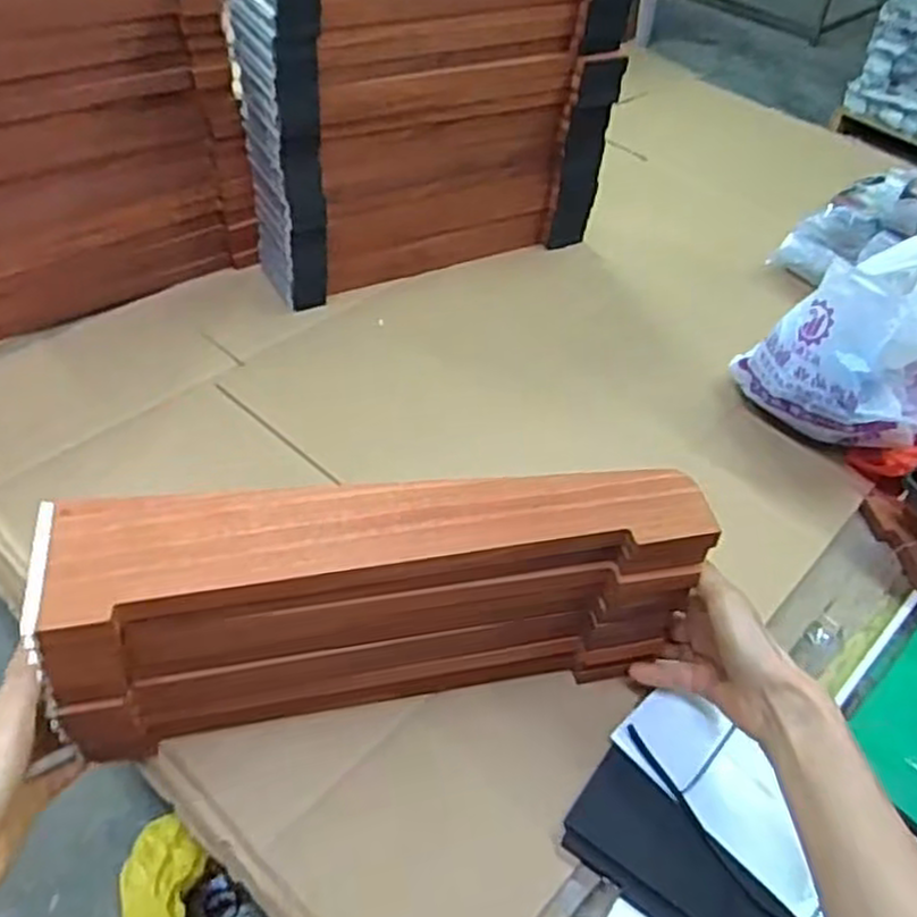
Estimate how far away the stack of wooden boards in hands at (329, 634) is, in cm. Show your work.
Endpoints: (21, 621), (694, 586)
Physical size ≈ 40.0 cm
Apparent size = √((694 − 21)² + (621 − 586)²) = 674 px
Focal length ≈ 820 px
Depth = focal length × physical size / apparent size = 820 × 40.0 / 674 = 48.7 cm
